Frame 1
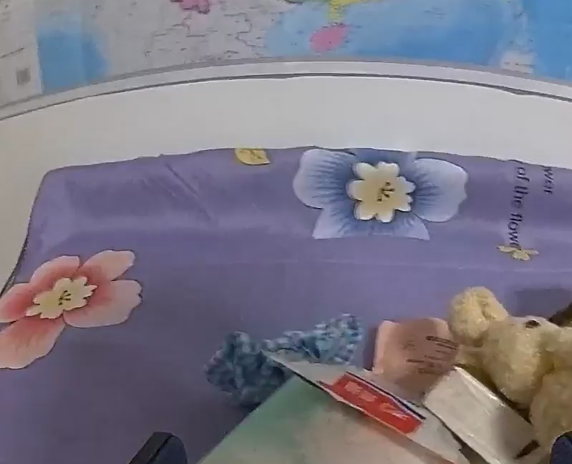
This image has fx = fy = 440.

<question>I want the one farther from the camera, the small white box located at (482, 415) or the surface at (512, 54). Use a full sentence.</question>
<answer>Of the small white box located at (482, 415) and the surface at (512, 54), the one farther from the camera is the surface at (512, 54).</answer>
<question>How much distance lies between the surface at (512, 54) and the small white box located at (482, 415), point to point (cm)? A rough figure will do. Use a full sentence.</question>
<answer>The distance separating the surface at (512, 54) and the small white box located at (482, 415) is roughly 37 cm.</answer>
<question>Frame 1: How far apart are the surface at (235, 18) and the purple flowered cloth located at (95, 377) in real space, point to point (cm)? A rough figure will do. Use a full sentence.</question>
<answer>From the surface at (235, 18) to the purple flowered cloth located at (95, 377) it is 35 cm.</answer>
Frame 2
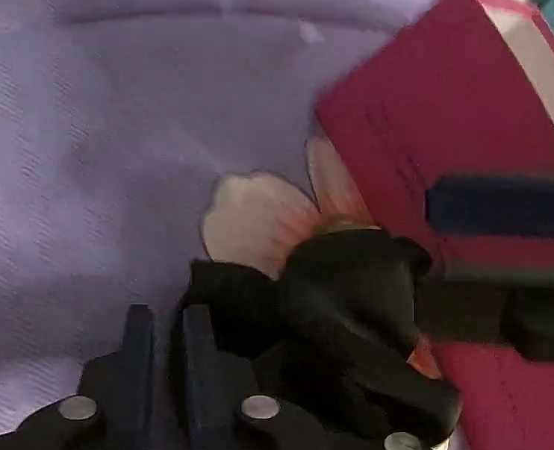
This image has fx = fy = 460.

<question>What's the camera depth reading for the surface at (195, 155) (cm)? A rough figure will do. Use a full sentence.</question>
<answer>The surface at (195, 155) is at a depth of 16 cm.</answer>
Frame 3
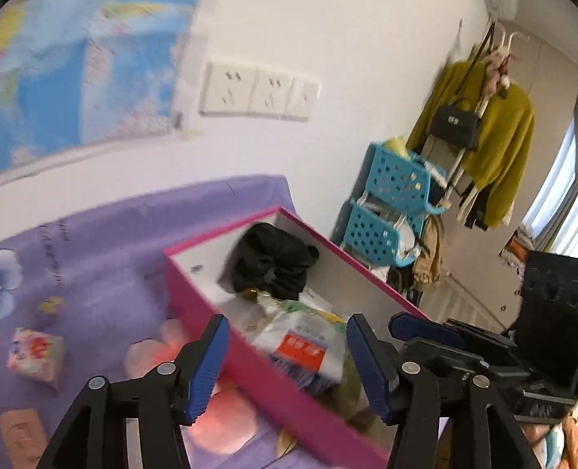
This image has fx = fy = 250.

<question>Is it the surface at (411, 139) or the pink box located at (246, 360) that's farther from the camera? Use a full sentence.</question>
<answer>Of the two, the surface at (411, 139) and the pink box located at (246, 360), the farther is the surface at (411, 139).</answer>
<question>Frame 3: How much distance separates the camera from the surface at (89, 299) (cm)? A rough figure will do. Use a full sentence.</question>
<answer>The camera depth at the surface at (89, 299) is 24 cm.</answer>
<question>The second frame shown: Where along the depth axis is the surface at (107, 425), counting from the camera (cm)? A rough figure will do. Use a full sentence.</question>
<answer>From the lens, the surface at (107, 425) is about 8 cm away.</answer>
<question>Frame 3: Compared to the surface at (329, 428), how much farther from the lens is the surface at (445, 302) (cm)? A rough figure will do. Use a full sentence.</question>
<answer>The additional distance from the camera to the surface at (445, 302), beyond the surface at (329, 428), is 146 cm.</answer>
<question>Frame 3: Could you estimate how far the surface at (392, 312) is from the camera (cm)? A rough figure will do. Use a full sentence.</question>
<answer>The surface at (392, 312) lies at roughly 28 cm from the camera.</answer>
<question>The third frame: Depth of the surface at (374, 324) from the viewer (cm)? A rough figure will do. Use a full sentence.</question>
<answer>The camera is separated from the surface at (374, 324) by 30 cm.</answer>
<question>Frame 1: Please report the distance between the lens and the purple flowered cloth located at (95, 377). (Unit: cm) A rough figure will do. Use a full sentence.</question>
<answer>The purple flowered cloth located at (95, 377) lies at roughly 26 cm from the camera.</answer>
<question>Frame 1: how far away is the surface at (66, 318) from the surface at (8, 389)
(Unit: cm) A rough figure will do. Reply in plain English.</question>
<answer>Straight-line distance, the surface at (8, 389) to the surface at (66, 318): 8 cm.</answer>
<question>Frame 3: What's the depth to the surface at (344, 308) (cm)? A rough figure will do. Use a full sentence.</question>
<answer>The range from the camera to the surface at (344, 308) is 33 cm.</answer>
